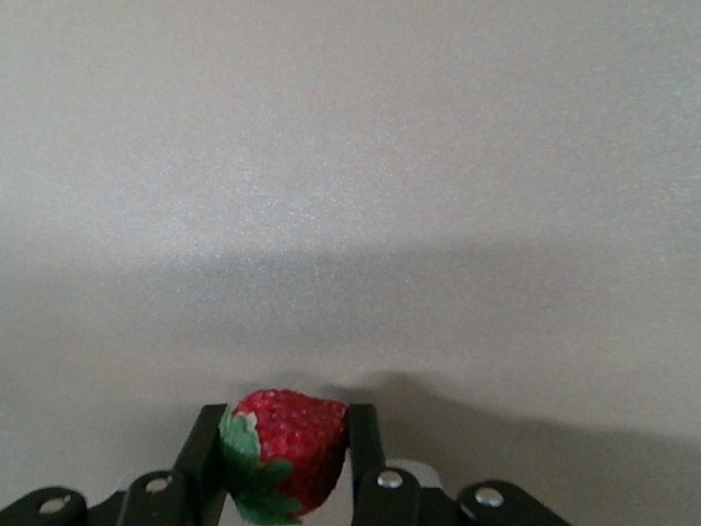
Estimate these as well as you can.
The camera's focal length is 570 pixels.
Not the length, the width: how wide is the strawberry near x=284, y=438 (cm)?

2.8

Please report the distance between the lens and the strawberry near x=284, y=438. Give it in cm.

12.7

